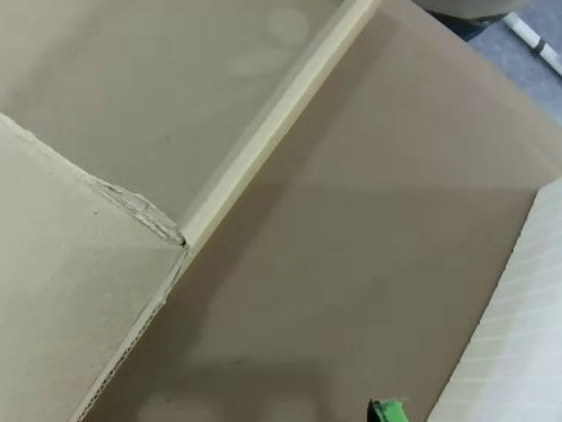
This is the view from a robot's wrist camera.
Measured from the camera, the surface at (466,399) is 25.4 centimeters away.
The image puts the surface at (66,387) at a depth of 15.6 centimeters.
The camera is separated from the surface at (287,156) by 29.6 centimeters.
A straight line from the surface at (526,360) to the surface at (466,399) would be 4.1 centimeters long.
